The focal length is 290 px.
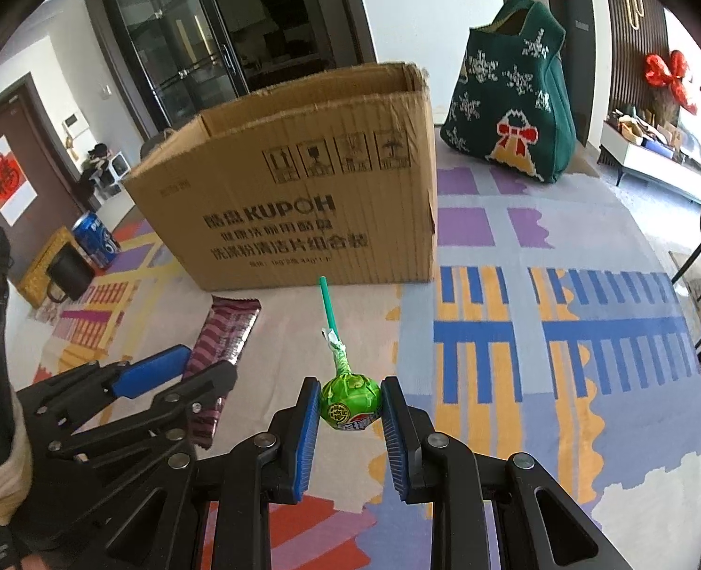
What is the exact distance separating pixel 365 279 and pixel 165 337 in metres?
0.22

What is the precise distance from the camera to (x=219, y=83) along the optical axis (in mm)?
2281

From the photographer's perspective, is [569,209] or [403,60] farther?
[403,60]

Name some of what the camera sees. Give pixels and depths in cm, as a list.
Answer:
- green lollipop [351,402]: 9.9 cm
- nearby cardboard box [299,209]: 18.3 cm

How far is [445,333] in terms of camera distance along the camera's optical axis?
0.20 meters

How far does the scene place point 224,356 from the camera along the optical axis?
154 millimetres

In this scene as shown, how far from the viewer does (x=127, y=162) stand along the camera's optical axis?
154.1 cm

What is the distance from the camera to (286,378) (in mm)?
202

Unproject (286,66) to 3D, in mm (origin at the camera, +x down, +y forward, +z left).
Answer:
(-2501, 2545, 710)

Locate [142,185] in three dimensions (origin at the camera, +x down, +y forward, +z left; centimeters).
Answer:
(-7.9, 17.1, 15.8)

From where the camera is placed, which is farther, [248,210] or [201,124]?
[201,124]

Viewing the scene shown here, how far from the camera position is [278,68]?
2.57m

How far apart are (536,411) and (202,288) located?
31.5 centimetres

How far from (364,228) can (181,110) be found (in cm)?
197.7

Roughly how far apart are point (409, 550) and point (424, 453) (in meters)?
0.11

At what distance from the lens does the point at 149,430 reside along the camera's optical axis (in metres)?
0.08

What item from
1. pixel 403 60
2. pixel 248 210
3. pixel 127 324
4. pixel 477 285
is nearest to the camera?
pixel 248 210

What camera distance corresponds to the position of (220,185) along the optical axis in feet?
0.56
